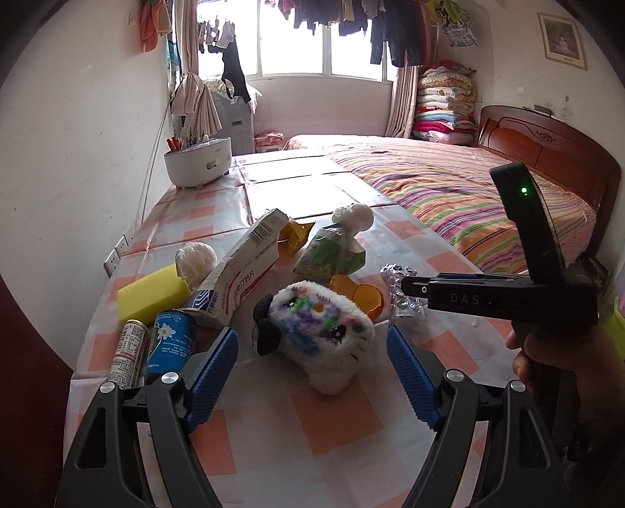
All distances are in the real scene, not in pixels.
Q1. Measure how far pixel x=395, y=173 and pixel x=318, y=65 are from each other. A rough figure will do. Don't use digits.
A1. two hundred forty-three centimetres

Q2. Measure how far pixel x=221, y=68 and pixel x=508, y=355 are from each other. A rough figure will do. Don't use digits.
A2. two hundred twenty-eight centimetres

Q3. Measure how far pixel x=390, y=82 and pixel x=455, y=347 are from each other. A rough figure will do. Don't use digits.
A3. three hundred twenty-six centimetres

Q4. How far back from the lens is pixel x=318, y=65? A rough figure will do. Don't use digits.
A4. two hundred three centimetres

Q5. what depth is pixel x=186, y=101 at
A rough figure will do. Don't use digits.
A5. one hundred fourteen centimetres

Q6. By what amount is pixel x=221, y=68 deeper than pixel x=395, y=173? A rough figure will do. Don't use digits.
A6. seventy-one centimetres

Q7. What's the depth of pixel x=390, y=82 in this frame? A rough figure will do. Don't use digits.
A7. two hundred twenty-five centimetres

